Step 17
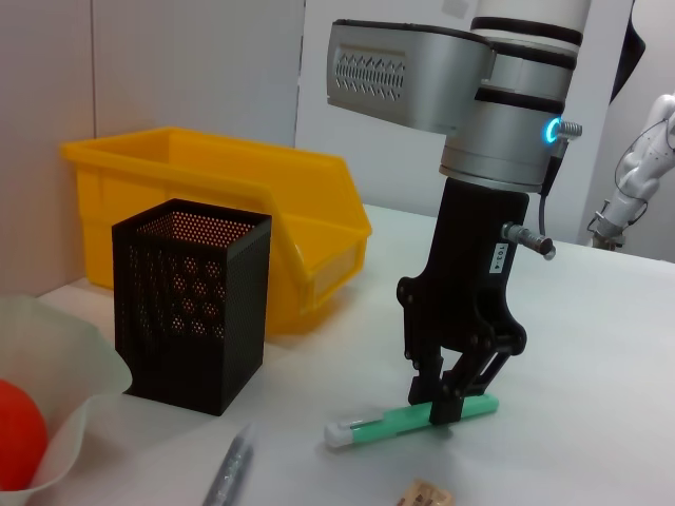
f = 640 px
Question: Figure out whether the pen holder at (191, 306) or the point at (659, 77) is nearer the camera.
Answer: pen holder at (191, 306)

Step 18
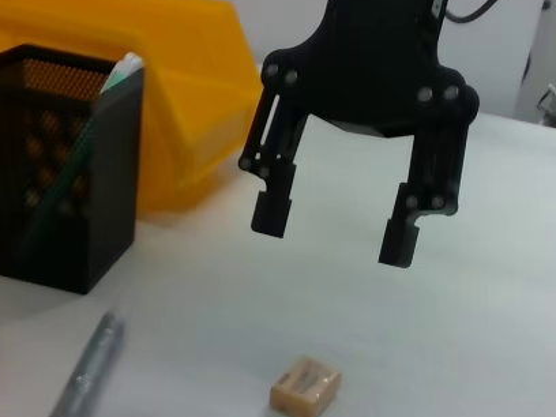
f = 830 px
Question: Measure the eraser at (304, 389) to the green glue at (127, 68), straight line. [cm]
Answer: 19.4

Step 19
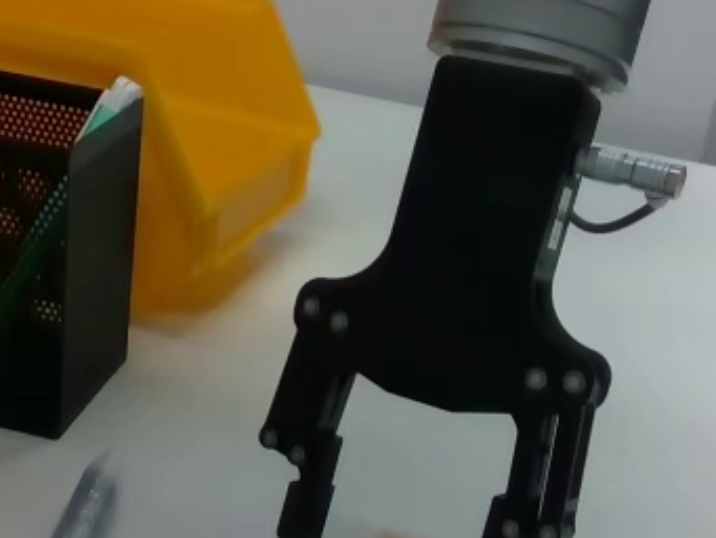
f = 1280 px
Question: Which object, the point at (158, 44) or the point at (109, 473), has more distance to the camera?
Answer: point at (158, 44)

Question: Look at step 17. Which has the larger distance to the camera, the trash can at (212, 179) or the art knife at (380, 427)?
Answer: trash can

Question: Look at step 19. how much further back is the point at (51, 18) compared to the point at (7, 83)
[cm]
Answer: 16.9

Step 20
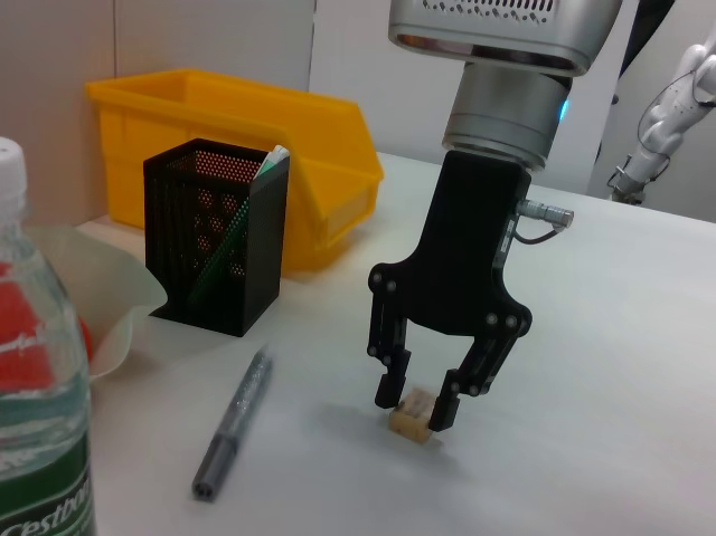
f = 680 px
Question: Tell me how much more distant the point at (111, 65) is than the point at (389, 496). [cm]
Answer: 24.6

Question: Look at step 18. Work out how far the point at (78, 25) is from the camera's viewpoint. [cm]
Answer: 49.4

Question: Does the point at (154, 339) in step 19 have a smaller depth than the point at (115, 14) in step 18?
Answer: Yep.

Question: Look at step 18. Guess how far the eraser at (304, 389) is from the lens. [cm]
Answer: 37.3

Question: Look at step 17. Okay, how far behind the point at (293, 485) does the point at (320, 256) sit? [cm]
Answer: 24.2

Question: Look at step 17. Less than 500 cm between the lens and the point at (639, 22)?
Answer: Yep.

